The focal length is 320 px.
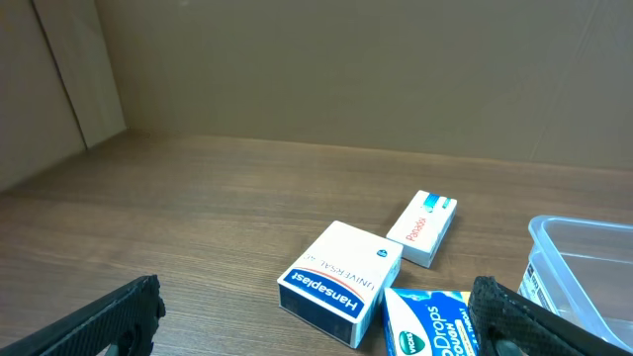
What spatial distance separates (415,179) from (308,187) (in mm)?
175

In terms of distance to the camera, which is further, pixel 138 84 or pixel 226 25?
pixel 138 84

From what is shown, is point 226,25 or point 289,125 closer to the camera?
point 226,25

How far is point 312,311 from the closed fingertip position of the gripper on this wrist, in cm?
19.2

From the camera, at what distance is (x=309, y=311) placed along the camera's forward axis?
27.2cm

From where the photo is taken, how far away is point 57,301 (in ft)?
0.988

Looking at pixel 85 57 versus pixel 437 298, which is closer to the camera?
pixel 437 298

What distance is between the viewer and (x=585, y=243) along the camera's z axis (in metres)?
0.263

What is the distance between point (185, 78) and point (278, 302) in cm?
48.7

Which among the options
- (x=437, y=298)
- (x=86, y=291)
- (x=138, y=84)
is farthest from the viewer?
(x=138, y=84)

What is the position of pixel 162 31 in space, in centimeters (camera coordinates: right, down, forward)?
(-28.0, -26.7, 57.4)

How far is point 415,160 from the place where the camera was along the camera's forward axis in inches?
22.57

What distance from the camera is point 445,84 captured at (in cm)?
53.4

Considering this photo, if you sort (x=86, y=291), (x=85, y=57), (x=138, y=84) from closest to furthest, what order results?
(x=86, y=291) < (x=85, y=57) < (x=138, y=84)

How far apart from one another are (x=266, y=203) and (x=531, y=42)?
46.5 centimetres

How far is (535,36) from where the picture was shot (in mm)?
476

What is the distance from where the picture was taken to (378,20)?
50.4 cm

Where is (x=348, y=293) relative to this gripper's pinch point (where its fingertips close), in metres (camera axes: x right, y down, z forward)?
(0.027, 0.062, 0.173)

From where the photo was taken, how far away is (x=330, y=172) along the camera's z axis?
532 millimetres

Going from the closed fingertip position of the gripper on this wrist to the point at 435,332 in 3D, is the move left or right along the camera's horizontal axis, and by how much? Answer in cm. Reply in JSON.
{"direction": "right", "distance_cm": 9.1}

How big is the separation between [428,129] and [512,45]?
0.577ft

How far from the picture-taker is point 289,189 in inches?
19.03

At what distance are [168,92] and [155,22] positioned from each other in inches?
4.99

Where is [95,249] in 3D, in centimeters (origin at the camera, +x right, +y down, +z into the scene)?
(-25.4, 8.1, 36.3)

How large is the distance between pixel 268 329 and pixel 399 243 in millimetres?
160

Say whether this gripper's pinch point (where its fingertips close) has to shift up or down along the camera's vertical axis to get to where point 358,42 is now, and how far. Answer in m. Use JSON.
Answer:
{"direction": "up", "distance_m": 0.259}

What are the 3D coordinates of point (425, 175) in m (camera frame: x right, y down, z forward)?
(0.177, -0.006, 0.526)
